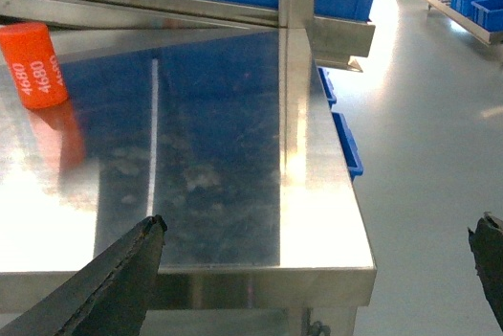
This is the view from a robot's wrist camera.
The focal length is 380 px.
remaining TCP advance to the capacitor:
0.307m
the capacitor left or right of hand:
Left
